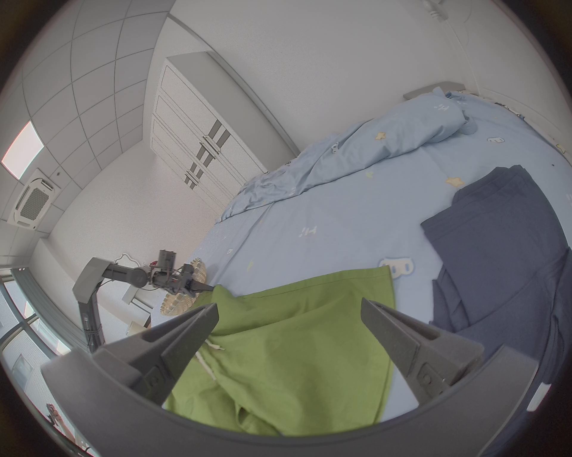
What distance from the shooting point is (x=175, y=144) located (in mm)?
1504

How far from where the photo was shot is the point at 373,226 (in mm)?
265

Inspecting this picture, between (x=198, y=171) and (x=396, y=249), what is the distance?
2.131 m

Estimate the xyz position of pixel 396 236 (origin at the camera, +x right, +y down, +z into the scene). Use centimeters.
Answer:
(18.3, 1.3, 21.8)

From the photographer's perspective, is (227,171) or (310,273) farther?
(227,171)

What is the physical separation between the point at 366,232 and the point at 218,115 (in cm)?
141.9

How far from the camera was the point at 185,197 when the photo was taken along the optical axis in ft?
8.031

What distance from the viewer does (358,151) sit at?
431 mm

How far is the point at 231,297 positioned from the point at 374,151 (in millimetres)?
558

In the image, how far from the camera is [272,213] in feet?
2.052

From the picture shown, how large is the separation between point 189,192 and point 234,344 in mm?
2707

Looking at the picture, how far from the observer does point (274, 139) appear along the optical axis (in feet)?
4.732

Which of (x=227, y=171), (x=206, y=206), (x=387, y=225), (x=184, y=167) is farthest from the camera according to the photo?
(x=206, y=206)

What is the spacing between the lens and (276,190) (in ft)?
2.316

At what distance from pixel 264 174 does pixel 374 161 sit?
98.4cm

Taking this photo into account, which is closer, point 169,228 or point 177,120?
point 177,120

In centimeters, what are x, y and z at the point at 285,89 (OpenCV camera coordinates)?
(0.2, -128.4, 112.4)

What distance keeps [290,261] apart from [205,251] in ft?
2.509

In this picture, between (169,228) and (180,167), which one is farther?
(169,228)

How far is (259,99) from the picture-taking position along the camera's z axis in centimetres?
126.8

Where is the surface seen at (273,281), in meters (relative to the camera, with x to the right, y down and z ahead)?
(-0.025, 0.118, 0.335)

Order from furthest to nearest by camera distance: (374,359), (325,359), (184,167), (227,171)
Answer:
1. (184,167)
2. (227,171)
3. (325,359)
4. (374,359)

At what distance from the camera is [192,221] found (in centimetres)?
267.0
